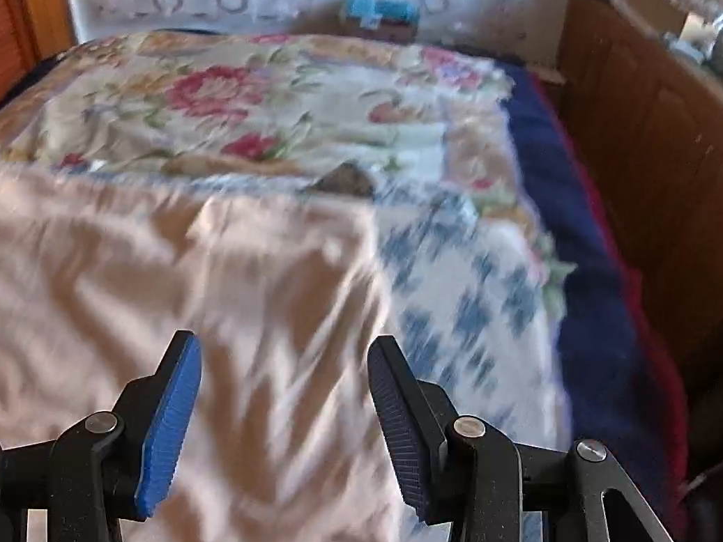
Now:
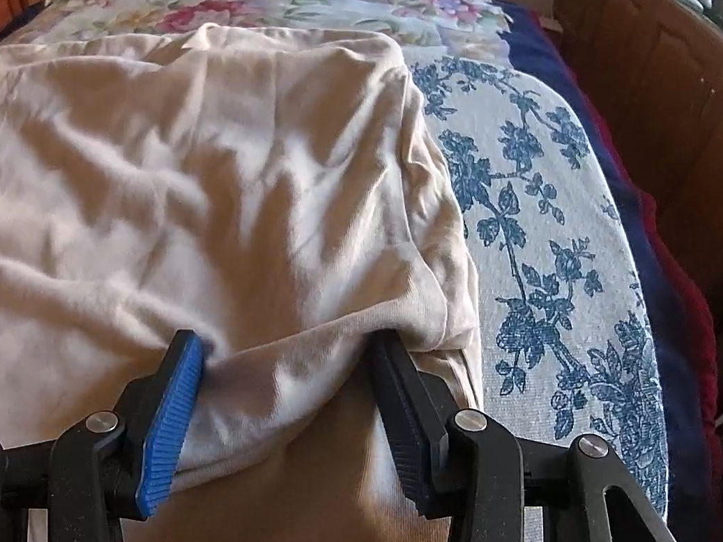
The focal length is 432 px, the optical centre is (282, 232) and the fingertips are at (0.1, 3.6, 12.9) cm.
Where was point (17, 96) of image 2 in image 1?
[45, 248]
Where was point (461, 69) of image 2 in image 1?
[432, 230]
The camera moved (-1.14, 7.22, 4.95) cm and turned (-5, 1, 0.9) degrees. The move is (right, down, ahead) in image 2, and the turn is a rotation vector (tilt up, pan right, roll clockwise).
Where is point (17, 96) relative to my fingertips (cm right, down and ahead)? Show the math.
Match in image 1: (45, 248)
Lens distortion: too large to triangulate
Depth by eye ≈ 21.7 cm
Right of the camera ≈ -16.2 cm
Down from the camera ≈ -8.3 cm
From the fingertips = (right, down, depth) - fingertips = (-16.2, -8.3, 21.7) - (0.1, 3.6, 12.9) = (-16.3, -11.9, 8.8) cm
Is that point where the fingertips would close? no
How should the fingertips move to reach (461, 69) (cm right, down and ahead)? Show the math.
Match in image 1: (432, 230)
Lens distortion: too large to triangulate
Depth by eye ≈ 23.4 cm
Right of the camera ≈ 10.9 cm
Down from the camera ≈ -10.0 cm
From the fingertips = (right, down, depth) - fingertips = (10.9, -10.0, 23.4) - (0.1, 3.6, 12.9) = (10.8, -13.6, 10.5) cm
Is that point where the fingertips would close? no
